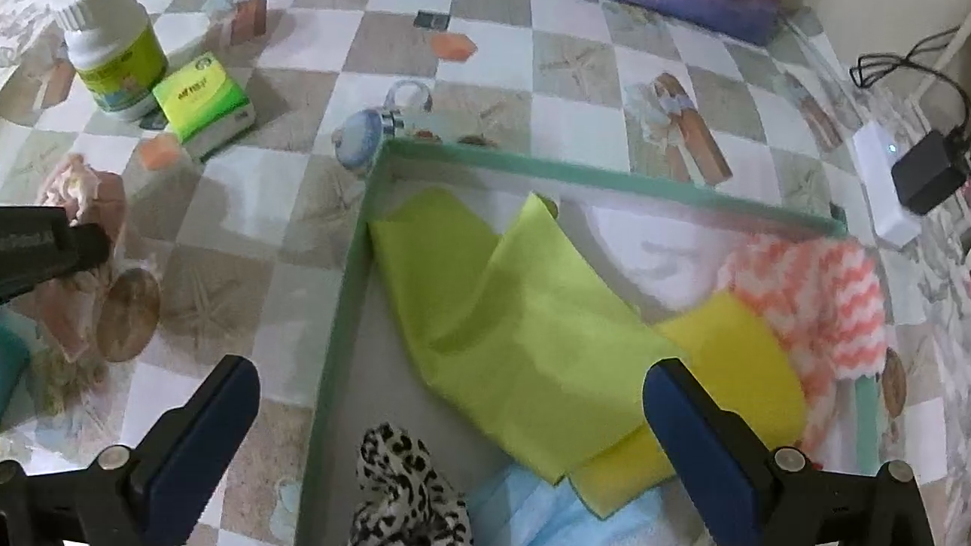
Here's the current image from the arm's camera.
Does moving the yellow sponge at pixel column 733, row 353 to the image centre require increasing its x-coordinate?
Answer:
no
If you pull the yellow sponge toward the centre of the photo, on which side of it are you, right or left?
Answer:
left
